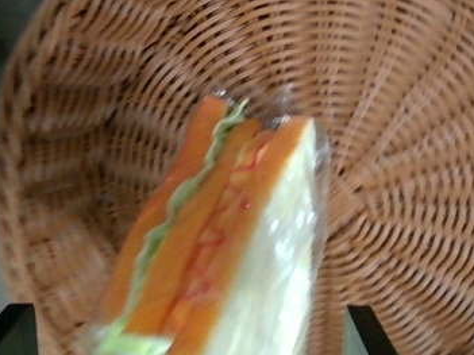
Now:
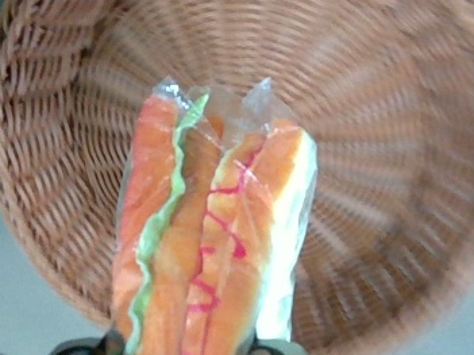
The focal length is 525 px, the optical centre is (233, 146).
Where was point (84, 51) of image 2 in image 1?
[126, 83]
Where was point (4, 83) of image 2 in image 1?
[27, 115]
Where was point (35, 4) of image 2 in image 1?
[76, 15]
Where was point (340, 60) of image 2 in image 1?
[448, 101]
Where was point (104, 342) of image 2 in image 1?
on the gripper
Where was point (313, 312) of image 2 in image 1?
out of view
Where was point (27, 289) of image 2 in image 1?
out of view
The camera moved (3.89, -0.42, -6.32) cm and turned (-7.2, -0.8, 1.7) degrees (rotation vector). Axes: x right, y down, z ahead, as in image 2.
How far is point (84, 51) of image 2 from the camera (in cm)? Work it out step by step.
Same point in image 1: (126, 83)
Lens distortion: small
With the camera's turn undone = (126, 83) rotated by (7.2, 0.8, -1.7) degrees = (128, 18)
Shift in x = 128 - 84 = 44 px
Pixels from centre = 128 - 233 = -105 px
Depth = (focal length × move right - pixels from centre × move ahead) / shift = (525 × 3.89 - (-105) × (-6.32)) / 44 = (2042.25 - 663.6) / 44 = 1378.65 / 44 = 31.3 cm
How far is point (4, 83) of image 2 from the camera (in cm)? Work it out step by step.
Same point in image 1: (27, 115)
Lens distortion: small
With the camera's turn undone = (27, 115) rotated by (7.2, 0.8, -1.7) degrees = (31, 54)
Shift in y = 54 - 83 = -29 px
Pixels from centre = 54 - 146 = -92 px
Depth = (focal length × move down - pixels from centre × move ahead) / shift = (525 × (-0.42) - (-92) × (-6.32)) / (-29) = (-220.5 - 581.44) / (-29) = -801.94 / (-29) = 27.7 cm
